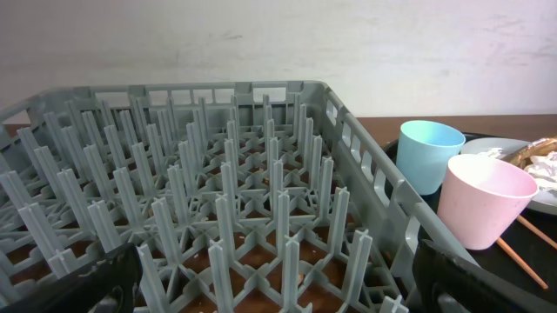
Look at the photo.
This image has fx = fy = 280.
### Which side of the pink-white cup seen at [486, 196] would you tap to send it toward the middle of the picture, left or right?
right

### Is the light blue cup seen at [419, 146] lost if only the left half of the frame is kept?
yes

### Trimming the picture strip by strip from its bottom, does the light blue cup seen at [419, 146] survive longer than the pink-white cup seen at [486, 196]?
yes

